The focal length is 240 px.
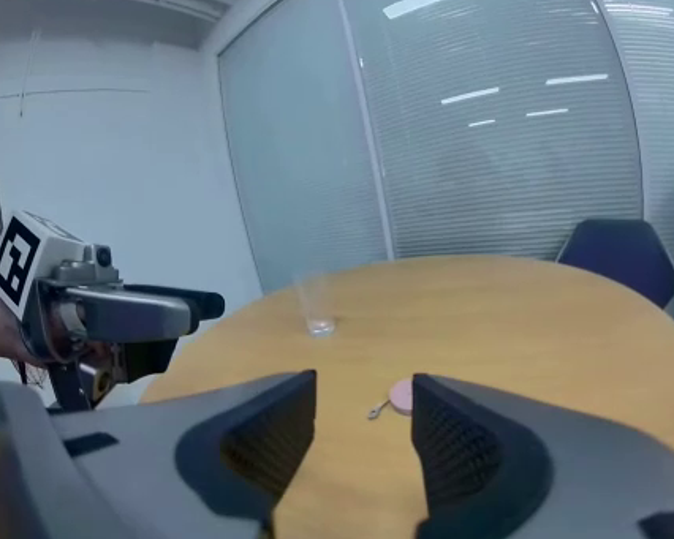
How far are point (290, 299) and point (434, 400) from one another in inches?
25.12

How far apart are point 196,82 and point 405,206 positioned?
5.949 ft

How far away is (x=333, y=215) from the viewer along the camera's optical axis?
123.2 cm

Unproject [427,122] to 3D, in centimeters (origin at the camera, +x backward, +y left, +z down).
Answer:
(-82.8, -36.6, -60.6)

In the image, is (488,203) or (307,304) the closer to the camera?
(307,304)

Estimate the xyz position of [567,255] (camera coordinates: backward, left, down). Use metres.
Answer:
(-0.607, -0.793, -0.038)

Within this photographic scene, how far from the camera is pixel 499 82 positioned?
0.61 meters

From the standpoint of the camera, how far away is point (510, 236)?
79.5cm

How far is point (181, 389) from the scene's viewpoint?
0.35 m

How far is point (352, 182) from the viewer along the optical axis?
1108mm

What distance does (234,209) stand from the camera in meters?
1.62

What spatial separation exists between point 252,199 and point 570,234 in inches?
68.80

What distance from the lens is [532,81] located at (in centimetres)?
54.0

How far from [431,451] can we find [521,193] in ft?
3.22

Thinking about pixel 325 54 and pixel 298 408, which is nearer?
pixel 298 408

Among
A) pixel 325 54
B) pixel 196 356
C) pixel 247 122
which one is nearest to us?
pixel 196 356

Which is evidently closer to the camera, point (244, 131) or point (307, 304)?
point (307, 304)

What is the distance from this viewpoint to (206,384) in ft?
1.17

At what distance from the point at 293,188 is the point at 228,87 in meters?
0.99

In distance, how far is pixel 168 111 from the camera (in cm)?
125.9

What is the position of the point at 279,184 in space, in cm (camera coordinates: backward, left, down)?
(-137.1, 35.4, -51.0)

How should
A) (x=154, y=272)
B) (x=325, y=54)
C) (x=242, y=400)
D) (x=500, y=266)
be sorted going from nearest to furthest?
(x=242, y=400) → (x=500, y=266) → (x=325, y=54) → (x=154, y=272)

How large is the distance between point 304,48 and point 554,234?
4.974 feet
